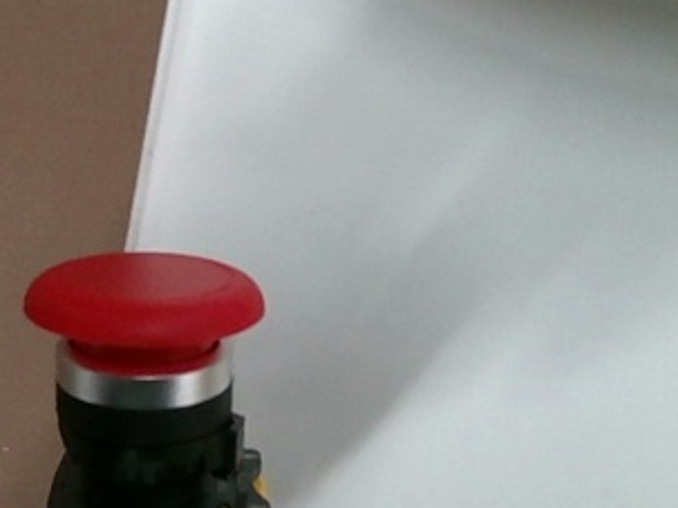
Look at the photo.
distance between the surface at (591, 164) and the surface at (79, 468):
0.131m.
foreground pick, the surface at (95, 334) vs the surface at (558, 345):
The surface at (95, 334).
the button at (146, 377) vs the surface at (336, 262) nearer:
The button at (146, 377).
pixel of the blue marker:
Blue marker not found.
